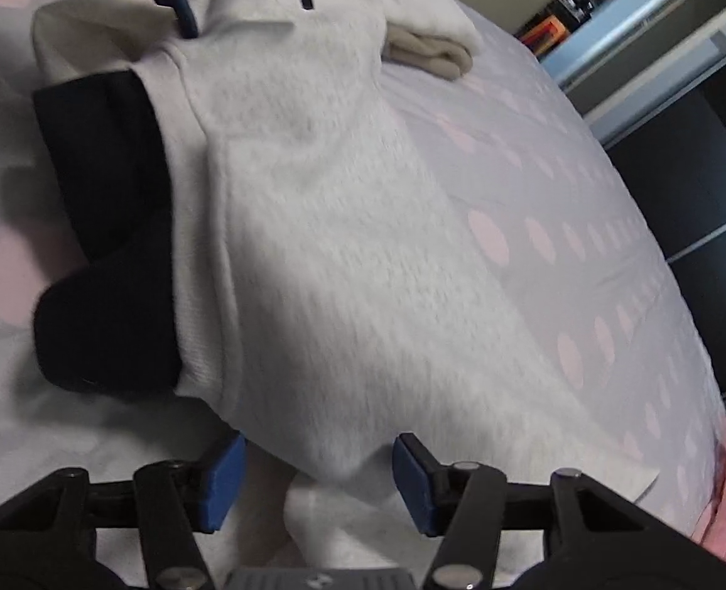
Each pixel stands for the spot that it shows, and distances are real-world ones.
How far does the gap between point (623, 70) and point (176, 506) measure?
3.337m

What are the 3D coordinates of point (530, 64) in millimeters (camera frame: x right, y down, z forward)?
(528, -722, 1271)

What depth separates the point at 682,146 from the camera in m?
1.733

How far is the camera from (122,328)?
17.0 centimetres

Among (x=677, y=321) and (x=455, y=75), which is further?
(x=677, y=321)

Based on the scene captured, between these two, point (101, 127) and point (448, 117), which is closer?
point (101, 127)

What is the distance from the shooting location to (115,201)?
19.5cm

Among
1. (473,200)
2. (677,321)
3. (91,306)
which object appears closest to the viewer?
(91,306)

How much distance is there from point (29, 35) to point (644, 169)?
231.9 centimetres

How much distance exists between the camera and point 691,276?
1778 millimetres

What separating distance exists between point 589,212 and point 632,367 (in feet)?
1.080

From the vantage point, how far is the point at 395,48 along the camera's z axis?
556mm

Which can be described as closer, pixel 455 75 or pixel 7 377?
pixel 7 377

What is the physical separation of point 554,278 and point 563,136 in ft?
1.945

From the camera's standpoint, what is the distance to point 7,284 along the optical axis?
20.1 cm

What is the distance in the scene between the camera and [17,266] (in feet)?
0.685

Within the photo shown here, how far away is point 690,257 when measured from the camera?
1.774 metres

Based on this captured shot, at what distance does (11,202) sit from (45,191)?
24mm

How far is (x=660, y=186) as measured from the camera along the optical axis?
184.4 centimetres

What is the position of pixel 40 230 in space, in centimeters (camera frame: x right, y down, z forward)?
(-18.7, -4.2, 22.5)

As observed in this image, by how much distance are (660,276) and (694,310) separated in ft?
3.374

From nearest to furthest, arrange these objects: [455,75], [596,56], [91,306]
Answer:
[91,306], [455,75], [596,56]

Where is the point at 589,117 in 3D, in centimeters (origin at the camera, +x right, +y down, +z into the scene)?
(112.7, -88.8, 201.2)
